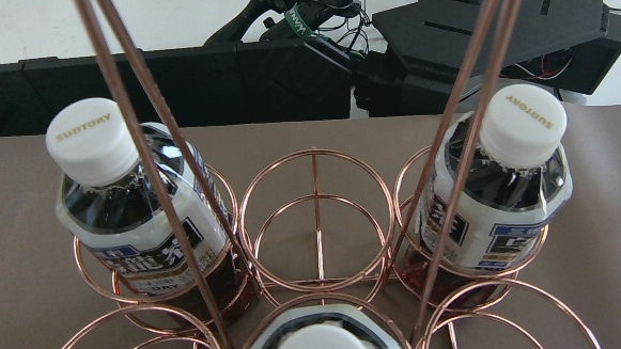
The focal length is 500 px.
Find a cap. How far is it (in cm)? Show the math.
Position in the image: (89, 140)
Endpoints: (72, 103), (106, 184)
Apparent size = √((106 − 72)² + (184 − 103)²) = 88 px
Actual size ≈ 3.4 cm
Depth = focal length × actual size / apparent size = 500 × 3.4 / 88 = 19.3 cm
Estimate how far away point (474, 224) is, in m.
0.215
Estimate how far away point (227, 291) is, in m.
0.287
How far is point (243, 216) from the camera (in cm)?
27.1
